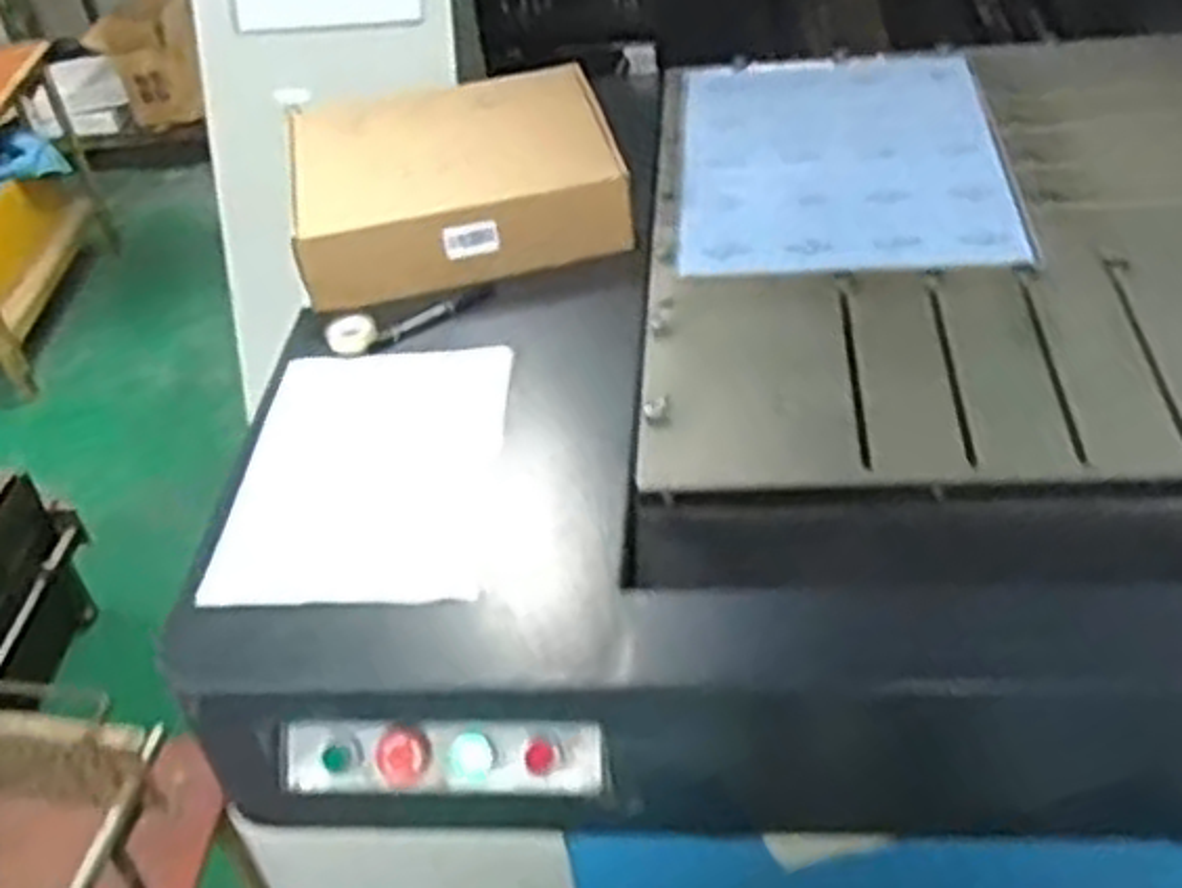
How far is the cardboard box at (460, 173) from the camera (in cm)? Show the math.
Endpoints: (292, 219), (625, 160)
Physical size: about 34.5 cm
Size in the image = sqrt((625 - 292)^2 + (219 - 160)^2) = 338 px
Focal length: about 1230 px
Depth = focal length * physical size / size in the image = 1230 * 34.5 / 338 = 125.5 cm
